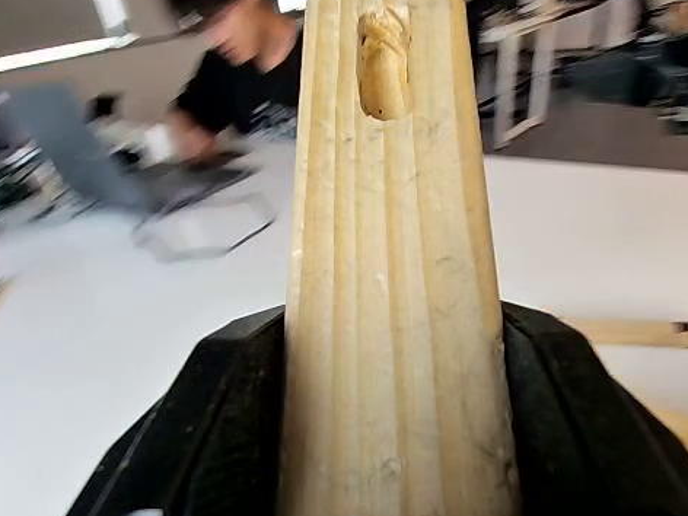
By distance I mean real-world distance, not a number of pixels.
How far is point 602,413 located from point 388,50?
0.085 m

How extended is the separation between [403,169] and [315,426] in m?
0.052

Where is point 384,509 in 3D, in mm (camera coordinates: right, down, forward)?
(6, 38, 64)

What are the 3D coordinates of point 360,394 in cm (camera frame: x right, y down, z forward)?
(0.3, 2.3, 7.2)

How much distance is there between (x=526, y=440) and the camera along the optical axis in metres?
0.062

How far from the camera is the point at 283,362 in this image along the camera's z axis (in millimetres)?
79

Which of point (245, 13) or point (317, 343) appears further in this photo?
point (245, 13)

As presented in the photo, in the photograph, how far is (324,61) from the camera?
0.102 metres

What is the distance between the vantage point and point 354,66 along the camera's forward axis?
0.330 ft

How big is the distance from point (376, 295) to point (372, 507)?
34mm

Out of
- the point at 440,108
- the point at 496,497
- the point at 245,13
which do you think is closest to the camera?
the point at 496,497

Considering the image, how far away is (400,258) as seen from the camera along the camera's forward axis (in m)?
0.082

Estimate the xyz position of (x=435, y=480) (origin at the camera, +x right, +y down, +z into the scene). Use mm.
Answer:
(14, 34, 64)

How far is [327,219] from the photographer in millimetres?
88

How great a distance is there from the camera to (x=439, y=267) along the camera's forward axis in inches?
3.13

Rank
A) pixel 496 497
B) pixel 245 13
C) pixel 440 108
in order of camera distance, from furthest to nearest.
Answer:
pixel 245 13 > pixel 440 108 > pixel 496 497

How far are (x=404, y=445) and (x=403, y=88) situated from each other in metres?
0.073

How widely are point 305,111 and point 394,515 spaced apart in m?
0.081

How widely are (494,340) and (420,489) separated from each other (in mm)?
26

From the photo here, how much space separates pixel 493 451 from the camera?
0.064 metres

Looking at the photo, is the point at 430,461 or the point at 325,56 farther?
the point at 325,56

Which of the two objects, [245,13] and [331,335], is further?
[245,13]

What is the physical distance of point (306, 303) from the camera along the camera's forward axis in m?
0.082
